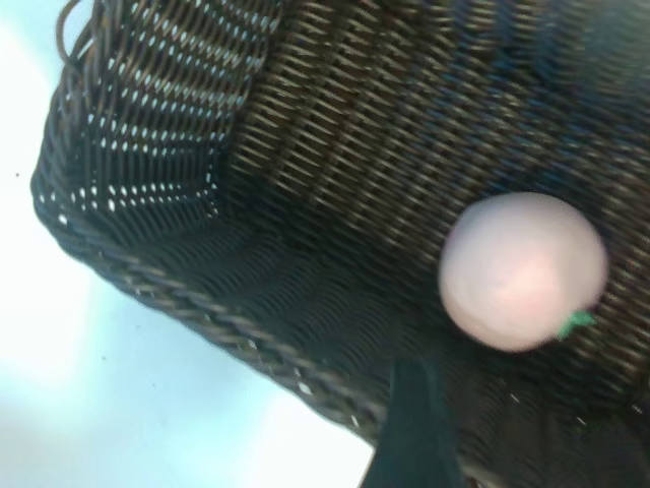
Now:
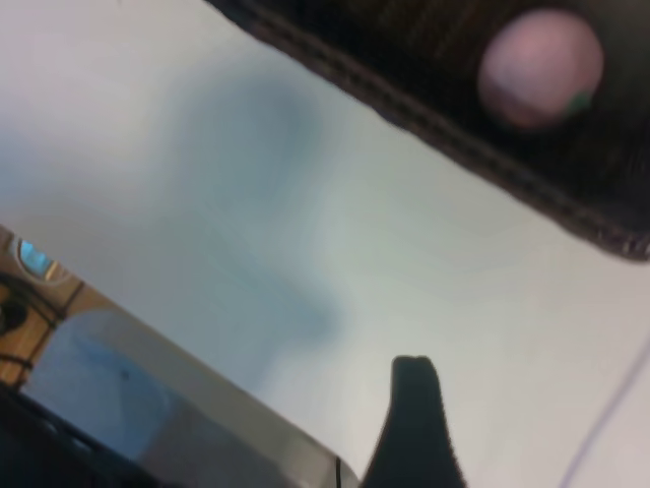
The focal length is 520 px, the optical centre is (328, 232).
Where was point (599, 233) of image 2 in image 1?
out of view
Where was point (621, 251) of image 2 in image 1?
out of view
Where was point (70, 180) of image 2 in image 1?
out of view
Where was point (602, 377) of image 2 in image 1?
out of view
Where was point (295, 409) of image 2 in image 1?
out of view
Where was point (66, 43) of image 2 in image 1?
out of view
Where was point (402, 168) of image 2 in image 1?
hidden
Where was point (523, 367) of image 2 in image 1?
out of view
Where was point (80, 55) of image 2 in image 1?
out of view
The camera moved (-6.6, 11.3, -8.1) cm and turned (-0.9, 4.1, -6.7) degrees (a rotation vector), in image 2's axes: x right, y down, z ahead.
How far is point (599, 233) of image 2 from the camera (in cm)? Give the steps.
In image 1: out of view, so can't triangulate
Depth ≈ 24.3 cm
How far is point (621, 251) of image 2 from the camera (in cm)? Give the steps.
In image 1: out of view, so can't triangulate
Depth ≈ 24.4 cm
